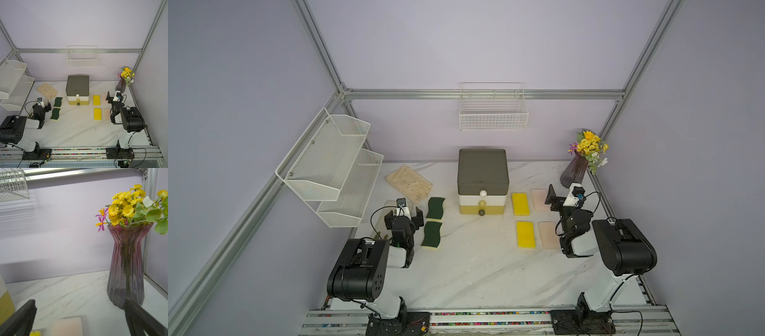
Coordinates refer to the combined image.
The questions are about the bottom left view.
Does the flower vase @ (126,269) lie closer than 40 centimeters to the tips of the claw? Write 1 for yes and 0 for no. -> 1
